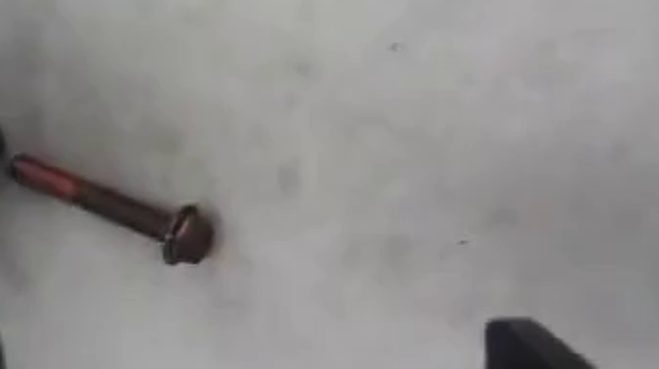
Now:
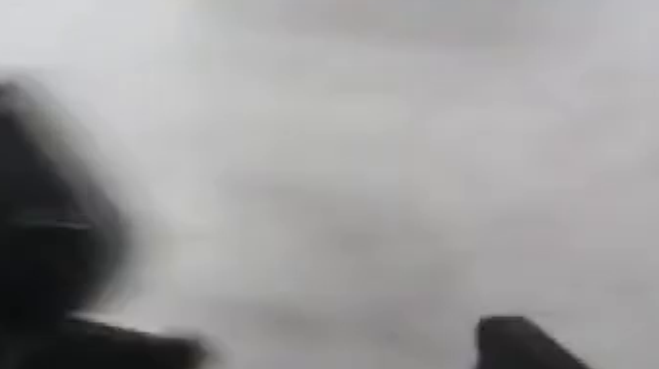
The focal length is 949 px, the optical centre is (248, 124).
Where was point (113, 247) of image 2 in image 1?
moved
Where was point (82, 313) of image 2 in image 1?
moved
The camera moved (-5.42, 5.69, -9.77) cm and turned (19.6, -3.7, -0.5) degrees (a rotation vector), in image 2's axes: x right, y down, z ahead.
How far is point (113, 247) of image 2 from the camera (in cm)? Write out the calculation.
Match in image 1: it moved, so can't triangulate
Depth by eye ≈ 21.4 cm
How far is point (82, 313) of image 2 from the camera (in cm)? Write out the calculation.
Match in image 1: it moved, so can't triangulate
Depth by eye ≈ 21.9 cm
